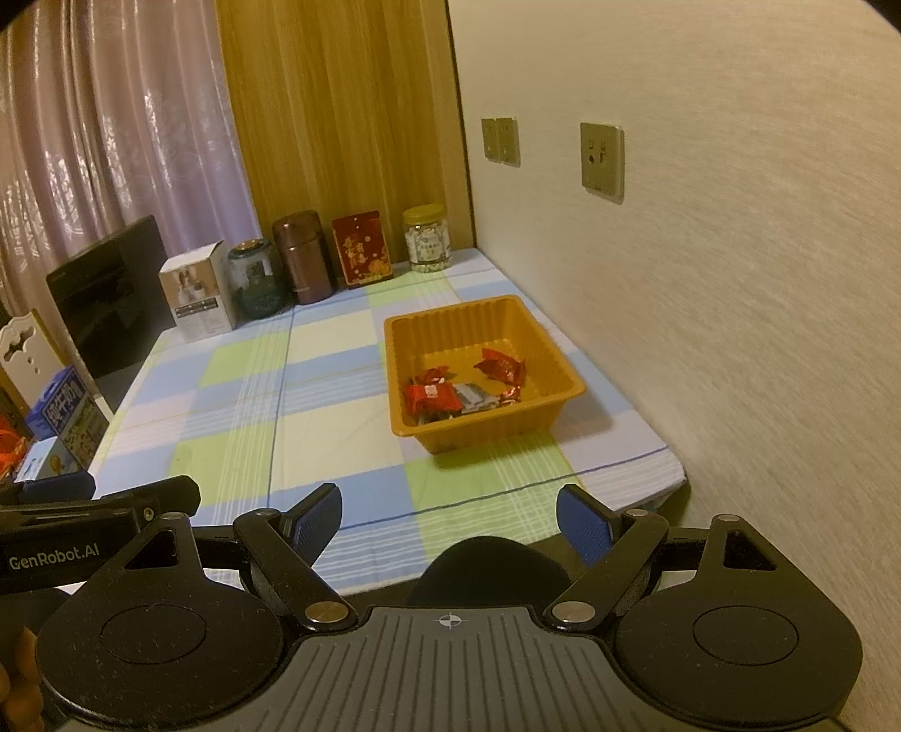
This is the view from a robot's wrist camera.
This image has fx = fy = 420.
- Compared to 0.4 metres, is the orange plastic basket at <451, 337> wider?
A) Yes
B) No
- B)
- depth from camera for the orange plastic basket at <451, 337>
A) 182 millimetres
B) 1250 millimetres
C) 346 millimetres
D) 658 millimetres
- D)
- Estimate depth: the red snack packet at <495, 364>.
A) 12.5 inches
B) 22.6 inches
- B)
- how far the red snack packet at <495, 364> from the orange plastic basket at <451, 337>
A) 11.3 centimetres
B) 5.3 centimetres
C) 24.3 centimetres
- A)
